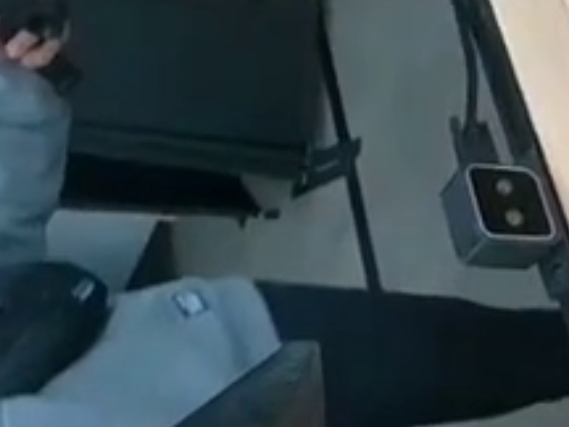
What's the distance from my viewpoint to the spot at pixel (238, 230)?
a. 20.7ft b. 11.0ft
b. 11.0ft
Given the spot at pixel (433, 117) and the spot at pixel (230, 32), return the one farther from the camera.
a. the spot at pixel (433, 117) b. the spot at pixel (230, 32)
b. the spot at pixel (230, 32)
Could you check if the spot at pixel (267, 48) is closer to the camera than 20ft?
a. Yes b. No
a. Yes
i need the depth for the spot at pixel (277, 11)
a. 5.2ft b. 8.8ft c. 14.8ft
b. 8.8ft
